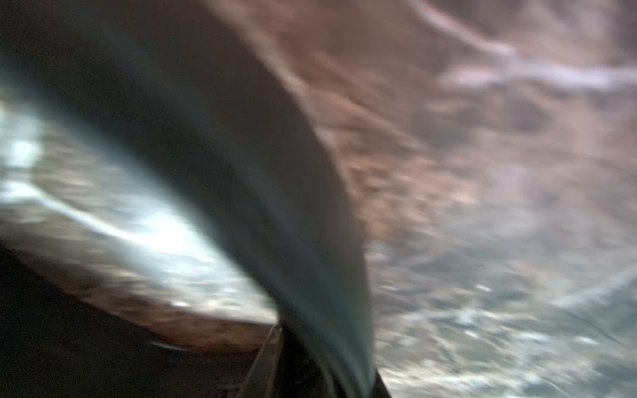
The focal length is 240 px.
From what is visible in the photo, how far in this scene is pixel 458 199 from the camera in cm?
6.7

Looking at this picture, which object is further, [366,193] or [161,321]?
[161,321]

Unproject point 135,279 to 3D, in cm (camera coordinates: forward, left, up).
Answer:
(8.4, 6.8, -2.8)

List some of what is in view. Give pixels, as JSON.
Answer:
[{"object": "strap", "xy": [270, 167]}]

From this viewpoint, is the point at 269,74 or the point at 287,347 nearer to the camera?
the point at 269,74

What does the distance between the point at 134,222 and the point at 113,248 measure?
0.02 metres

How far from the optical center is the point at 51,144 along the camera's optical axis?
5.9 cm

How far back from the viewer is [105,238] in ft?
0.24

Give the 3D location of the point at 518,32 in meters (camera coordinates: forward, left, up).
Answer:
(0.048, -0.039, 0.031)

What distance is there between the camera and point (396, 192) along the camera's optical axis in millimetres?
66

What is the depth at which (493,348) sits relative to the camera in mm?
104

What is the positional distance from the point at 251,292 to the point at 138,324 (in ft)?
0.19

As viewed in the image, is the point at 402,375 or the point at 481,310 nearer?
the point at 481,310

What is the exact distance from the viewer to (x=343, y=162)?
62 mm

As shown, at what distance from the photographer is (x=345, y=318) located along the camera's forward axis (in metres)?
0.09

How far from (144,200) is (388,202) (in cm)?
7.1

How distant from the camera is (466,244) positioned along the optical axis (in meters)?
0.07

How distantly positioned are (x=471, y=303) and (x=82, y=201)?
134 mm
